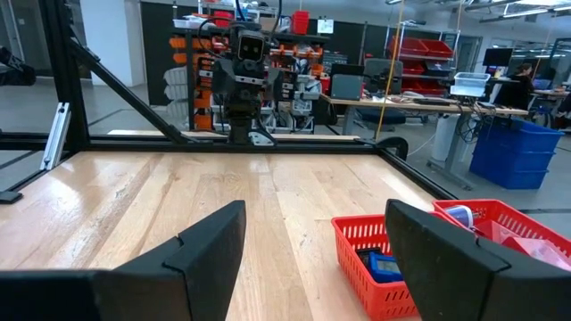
When point <82, 60> and point <213, 308> are compared by distance to the camera, the closer is point <213, 308>.
Comparing point <419, 50> with point <387, 308>, the object at greater depth is point <419, 50>.
Relative to the camera, point <173, 95> sits at a depth of 261 centimetres.
Relative to the camera, point <67, 144> sits at a depth of 63 centimetres.
In this image, the depth of point <474, 221> is roughly 41 centimetres.
